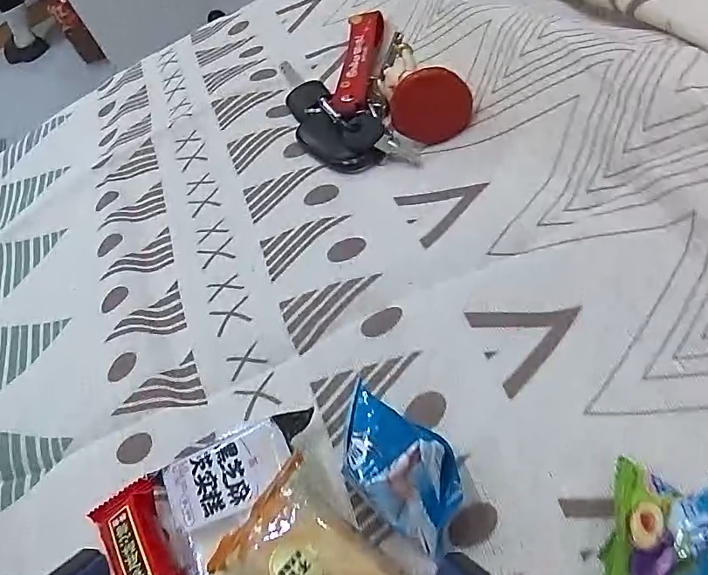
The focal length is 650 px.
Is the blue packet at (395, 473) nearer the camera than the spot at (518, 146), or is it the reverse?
blue packet at (395, 473)
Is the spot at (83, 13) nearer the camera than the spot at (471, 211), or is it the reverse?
spot at (471, 211)
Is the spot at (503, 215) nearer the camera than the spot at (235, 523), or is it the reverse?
spot at (235, 523)
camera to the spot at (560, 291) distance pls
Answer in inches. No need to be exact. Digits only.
10
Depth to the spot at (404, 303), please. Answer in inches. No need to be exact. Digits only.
11
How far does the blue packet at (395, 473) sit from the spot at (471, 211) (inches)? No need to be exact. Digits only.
5
